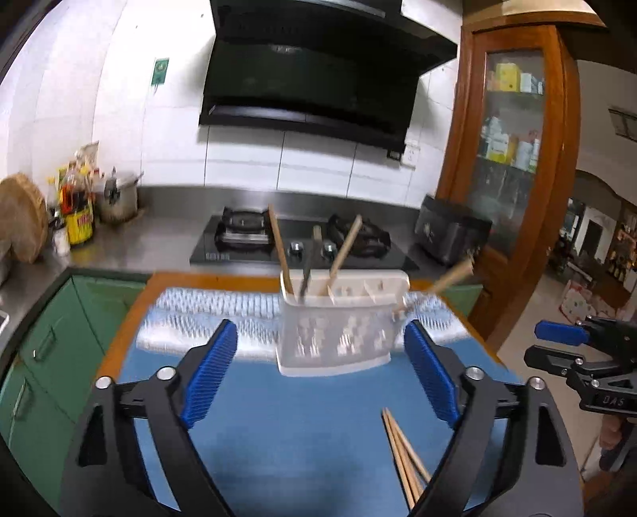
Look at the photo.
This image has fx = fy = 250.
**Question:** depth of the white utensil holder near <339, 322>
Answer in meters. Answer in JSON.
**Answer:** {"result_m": 0.304}

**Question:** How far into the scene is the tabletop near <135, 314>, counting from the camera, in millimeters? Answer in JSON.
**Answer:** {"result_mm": 372}

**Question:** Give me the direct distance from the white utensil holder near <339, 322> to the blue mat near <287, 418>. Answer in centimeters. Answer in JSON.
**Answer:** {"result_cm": 14.7}

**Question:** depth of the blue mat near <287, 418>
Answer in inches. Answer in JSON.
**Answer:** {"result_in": 10.5}

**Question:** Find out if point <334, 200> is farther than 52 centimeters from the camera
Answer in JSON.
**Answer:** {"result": true}

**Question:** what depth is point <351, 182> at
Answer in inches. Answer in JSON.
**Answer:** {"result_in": 43.5}

